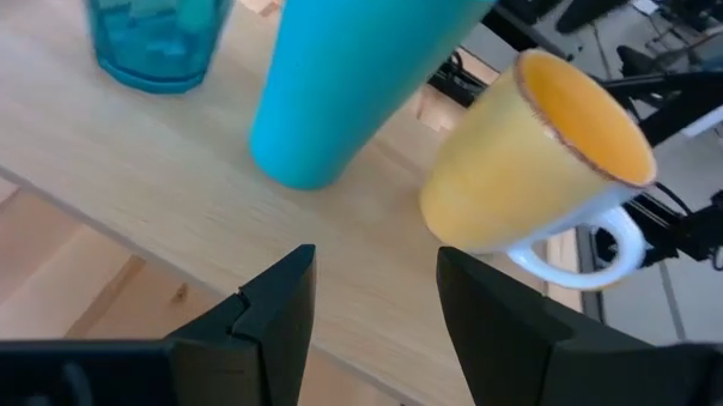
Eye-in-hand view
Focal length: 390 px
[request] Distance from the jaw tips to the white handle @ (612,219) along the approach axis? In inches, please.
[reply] 3.0 in from the fingertips.
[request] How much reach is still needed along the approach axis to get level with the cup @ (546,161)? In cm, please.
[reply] Approximately 6.7 cm.
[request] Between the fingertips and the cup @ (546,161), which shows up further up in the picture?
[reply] In the picture, the cup @ (546,161) appears further up.
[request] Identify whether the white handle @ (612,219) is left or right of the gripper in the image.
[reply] I'm going with right.
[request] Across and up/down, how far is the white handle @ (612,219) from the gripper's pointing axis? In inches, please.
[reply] The sideways and vertical offset from the gripper's axis to the white handle @ (612,219) is 4.8 in to the right and 0.8 in down.
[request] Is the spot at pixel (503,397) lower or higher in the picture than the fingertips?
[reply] In the picture, the spot at pixel (503,397) appears lower than the fingertips.
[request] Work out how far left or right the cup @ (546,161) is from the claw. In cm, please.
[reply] Roughly 7.8 cm to the right for the cup @ (546,161).
